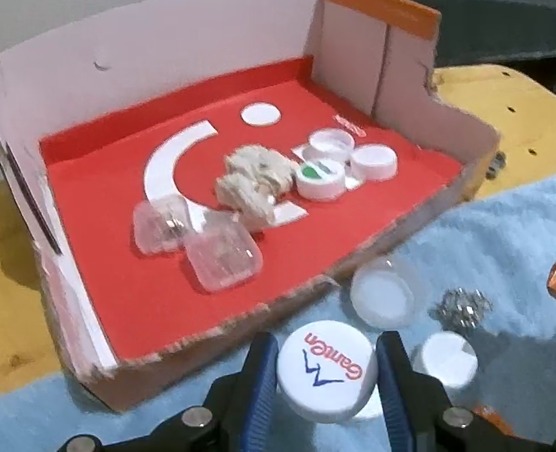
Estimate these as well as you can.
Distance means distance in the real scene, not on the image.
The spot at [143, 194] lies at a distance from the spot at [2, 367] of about 14.2 cm.
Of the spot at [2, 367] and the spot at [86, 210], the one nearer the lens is the spot at [2, 367].
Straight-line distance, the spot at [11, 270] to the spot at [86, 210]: 6.8 cm.
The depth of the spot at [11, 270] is 22.0 cm.
